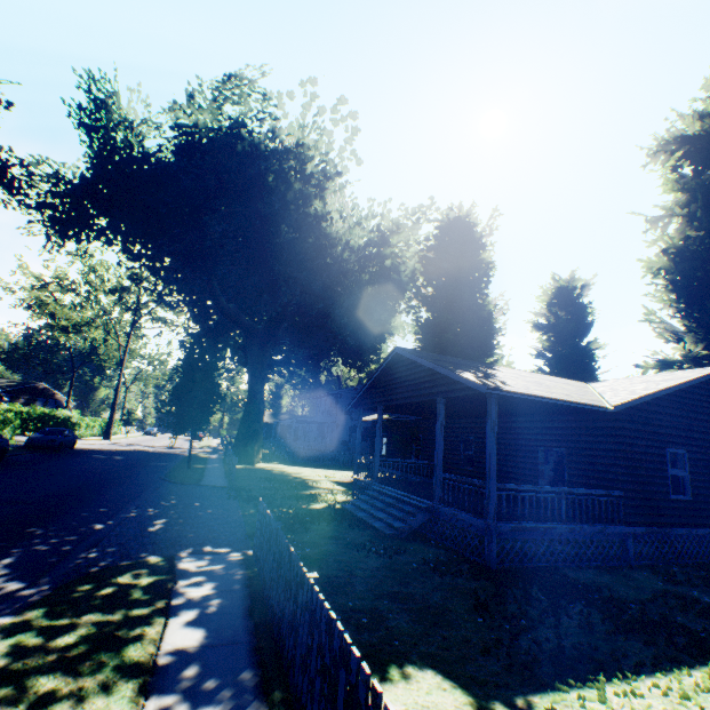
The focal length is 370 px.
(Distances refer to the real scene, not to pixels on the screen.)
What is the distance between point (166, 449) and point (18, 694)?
1517 inches

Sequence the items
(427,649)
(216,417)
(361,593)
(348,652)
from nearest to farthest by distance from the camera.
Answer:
(348,652) < (427,649) < (361,593) < (216,417)

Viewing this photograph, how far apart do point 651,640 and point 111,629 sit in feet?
27.3

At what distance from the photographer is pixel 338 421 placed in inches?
1683

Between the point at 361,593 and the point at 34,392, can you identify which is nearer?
the point at 361,593

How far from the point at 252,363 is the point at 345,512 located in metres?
21.6

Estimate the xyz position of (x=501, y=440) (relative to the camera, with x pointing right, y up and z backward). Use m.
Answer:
(6.50, -3.84, -16.30)

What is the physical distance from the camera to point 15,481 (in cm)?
1411

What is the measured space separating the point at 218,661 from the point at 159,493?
1205 cm

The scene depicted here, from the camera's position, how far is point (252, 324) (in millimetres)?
32791

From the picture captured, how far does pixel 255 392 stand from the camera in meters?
33.0

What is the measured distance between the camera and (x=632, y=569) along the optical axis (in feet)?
34.0

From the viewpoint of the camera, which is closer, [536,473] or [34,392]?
[536,473]

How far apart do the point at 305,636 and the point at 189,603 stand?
116 inches

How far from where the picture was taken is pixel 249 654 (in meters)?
4.54

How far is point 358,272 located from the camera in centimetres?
2786

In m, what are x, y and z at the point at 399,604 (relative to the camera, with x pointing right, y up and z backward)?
(0.81, -4.55, -6.64)

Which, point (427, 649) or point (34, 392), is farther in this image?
point (34, 392)

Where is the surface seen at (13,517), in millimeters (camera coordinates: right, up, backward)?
(-8987, -4276, -9493)

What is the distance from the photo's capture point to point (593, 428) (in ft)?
40.8

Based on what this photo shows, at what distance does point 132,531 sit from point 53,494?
5834mm

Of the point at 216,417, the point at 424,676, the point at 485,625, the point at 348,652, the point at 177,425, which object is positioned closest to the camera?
the point at 348,652

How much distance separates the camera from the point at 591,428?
41.0ft
